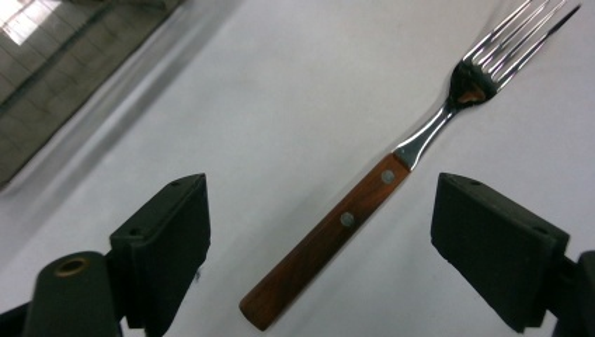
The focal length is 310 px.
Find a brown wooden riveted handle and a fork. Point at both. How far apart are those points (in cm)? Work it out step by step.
Brown wooden riveted handle: pixel (274, 294), depth ≈ 13.3 cm
Fork: pixel (486, 69), depth ≈ 15.4 cm
Gap in the image plane ≈ 15.0 cm
Depth gap = 15.4 - 13.3 = 2.1 cm
Total distance = √(gap in the image plane² + depth gap²) = √(15.0² + 2.1²) = 15.1 cm
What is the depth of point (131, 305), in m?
0.062
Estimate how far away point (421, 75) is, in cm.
15.5
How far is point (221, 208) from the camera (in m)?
0.146
